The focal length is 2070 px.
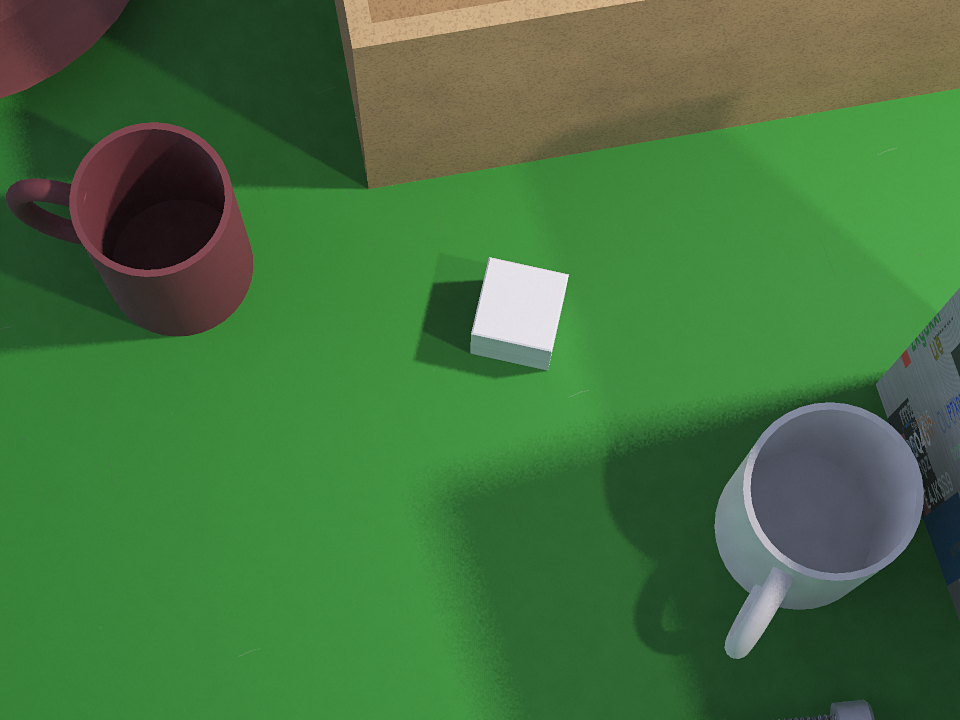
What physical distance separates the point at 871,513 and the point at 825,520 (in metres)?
0.021

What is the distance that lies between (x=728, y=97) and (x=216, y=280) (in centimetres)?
24.7

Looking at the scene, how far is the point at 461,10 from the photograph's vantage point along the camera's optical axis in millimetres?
812

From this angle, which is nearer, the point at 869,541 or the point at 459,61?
the point at 459,61

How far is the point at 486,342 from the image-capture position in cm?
92.7

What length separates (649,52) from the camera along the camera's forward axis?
0.869m

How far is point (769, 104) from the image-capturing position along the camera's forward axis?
3.153 ft

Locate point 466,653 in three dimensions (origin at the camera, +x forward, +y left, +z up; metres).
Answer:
(0.920, 0.006, -0.131)

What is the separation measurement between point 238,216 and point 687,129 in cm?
22.2

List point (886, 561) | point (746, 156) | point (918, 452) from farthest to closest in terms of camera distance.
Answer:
point (746, 156) → point (918, 452) → point (886, 561)

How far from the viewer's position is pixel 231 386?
0.948 meters

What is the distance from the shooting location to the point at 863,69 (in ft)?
3.079

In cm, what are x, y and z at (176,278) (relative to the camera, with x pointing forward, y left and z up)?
(86.7, 12.7, 3.4)

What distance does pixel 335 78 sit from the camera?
986 mm

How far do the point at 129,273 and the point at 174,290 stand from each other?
2.9 cm

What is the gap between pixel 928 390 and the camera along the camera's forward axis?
0.874 meters
